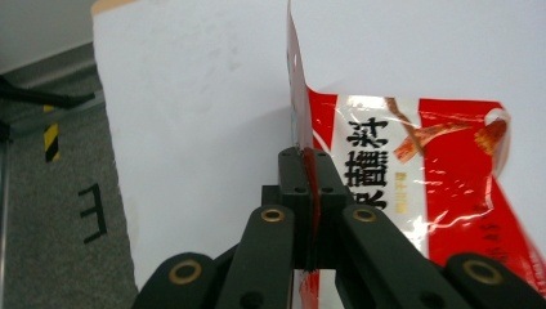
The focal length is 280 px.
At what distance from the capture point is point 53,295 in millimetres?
791

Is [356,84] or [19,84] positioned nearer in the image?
[356,84]

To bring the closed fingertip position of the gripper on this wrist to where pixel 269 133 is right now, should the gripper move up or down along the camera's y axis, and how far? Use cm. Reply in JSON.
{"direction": "up", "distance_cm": 2.4}

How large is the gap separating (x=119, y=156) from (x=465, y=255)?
23.4cm

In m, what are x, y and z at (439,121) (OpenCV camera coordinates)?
(0.109, -0.022, 0.182)

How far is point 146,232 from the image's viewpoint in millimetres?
186

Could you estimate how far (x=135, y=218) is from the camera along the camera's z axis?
7.58 inches

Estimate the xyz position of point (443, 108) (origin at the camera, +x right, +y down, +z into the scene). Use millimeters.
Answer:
(114, -31, 186)

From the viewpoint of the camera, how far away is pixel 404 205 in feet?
0.543

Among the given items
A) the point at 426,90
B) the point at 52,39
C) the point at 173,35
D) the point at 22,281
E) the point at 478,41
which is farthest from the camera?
the point at 52,39

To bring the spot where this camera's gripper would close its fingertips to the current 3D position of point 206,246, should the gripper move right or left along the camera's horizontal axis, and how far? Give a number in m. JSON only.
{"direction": "left", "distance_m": 0.052}

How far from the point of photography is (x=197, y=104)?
24.4 cm

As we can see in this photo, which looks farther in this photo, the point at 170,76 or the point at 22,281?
the point at 22,281

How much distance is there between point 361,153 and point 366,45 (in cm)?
13.3

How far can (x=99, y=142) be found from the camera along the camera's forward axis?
1.062 m

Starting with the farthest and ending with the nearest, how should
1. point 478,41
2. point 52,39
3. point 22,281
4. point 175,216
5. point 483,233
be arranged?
point 52,39
point 22,281
point 478,41
point 175,216
point 483,233

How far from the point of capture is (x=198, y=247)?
0.579ft

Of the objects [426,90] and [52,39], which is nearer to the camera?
[426,90]

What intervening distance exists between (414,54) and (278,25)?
0.137 meters

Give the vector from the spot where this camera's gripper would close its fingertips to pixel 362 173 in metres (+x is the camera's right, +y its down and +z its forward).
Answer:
(0.047, 0.004, 0.064)

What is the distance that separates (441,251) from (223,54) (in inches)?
9.56

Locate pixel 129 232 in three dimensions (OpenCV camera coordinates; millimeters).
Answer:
(-97, 53, 188)

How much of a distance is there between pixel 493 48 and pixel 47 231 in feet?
3.885

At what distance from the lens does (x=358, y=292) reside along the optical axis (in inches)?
2.59

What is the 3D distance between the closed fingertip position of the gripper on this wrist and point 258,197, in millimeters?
82

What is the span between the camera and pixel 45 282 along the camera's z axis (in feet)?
2.665

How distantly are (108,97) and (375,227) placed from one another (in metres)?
0.274
